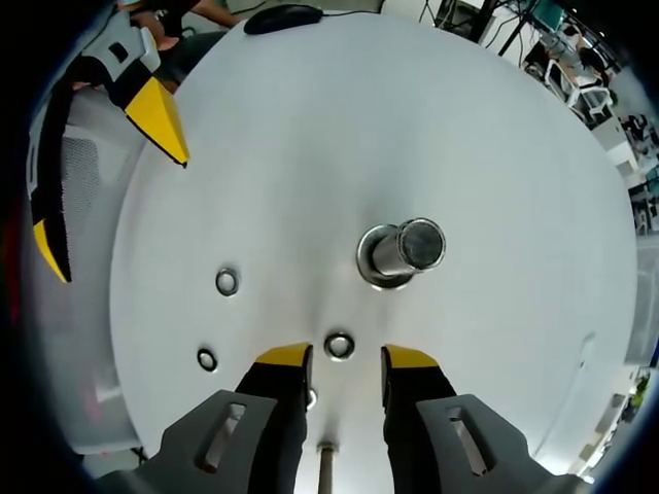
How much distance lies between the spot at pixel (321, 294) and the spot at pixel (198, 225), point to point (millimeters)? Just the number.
101
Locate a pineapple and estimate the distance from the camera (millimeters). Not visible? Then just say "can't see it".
can't see it
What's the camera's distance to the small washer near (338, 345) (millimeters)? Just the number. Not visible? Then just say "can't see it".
125
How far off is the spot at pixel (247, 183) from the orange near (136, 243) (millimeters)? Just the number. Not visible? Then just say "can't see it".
can't see it
